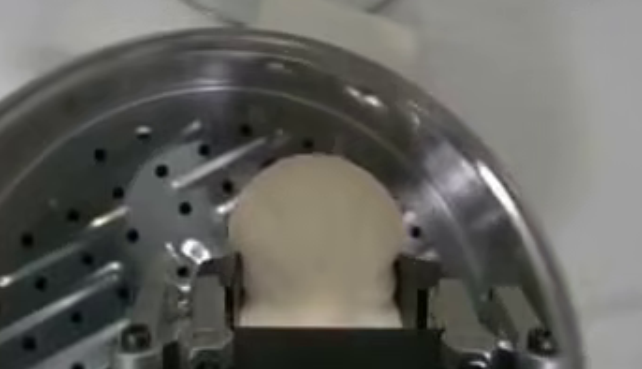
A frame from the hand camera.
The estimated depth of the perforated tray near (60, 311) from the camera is 12.1in.
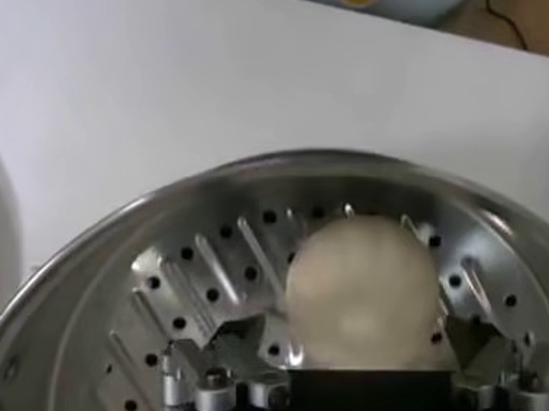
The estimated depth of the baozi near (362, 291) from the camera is 7.8in.
